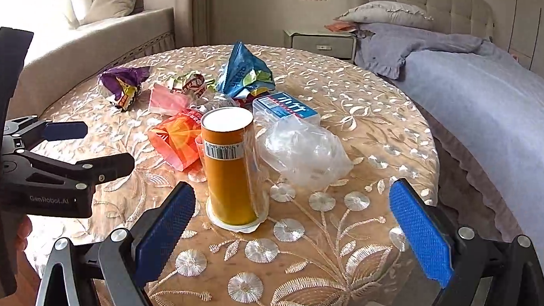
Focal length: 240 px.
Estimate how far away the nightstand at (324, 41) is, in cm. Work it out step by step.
Real span ≈ 51.9 cm
Edge pixels: (284, 32), (355, 48)
Span in the image = √((355 − 284)² + (48 − 32)²) = 73 px
Depth = focal length × real span ÷ span in the image = 240 × 51.9 ÷ 73 = 170.6 cm
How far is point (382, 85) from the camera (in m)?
0.479
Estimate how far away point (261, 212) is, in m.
0.188
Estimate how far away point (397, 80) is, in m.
1.160
